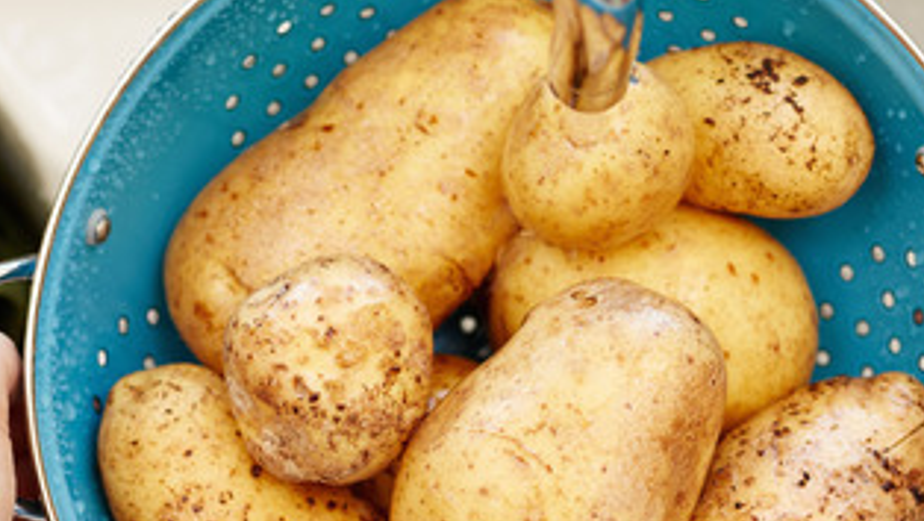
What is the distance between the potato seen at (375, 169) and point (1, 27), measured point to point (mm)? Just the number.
172
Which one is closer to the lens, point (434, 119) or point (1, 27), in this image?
point (434, 119)
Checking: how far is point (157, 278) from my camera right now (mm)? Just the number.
640
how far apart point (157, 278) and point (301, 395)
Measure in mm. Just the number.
95
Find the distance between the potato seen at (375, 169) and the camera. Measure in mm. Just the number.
614
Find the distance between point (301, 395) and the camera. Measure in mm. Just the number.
564
